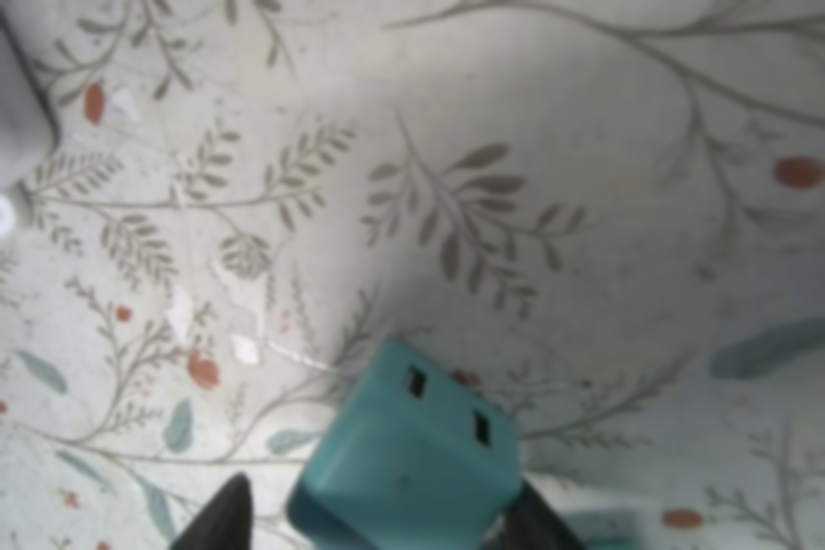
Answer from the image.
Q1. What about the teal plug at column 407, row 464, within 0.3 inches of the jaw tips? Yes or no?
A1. No

